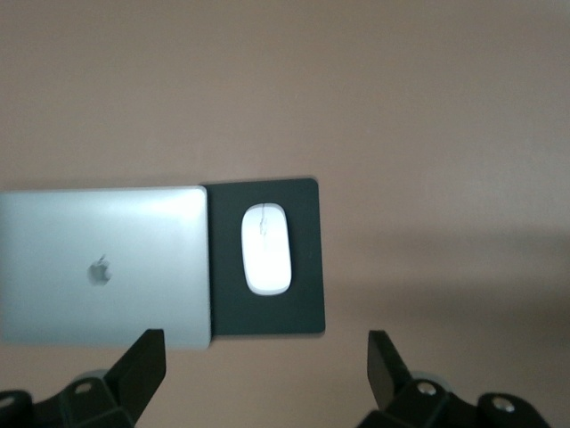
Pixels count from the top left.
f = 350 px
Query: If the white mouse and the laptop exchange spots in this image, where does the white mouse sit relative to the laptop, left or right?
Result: Left
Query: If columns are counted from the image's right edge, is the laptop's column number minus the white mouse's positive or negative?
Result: Positive
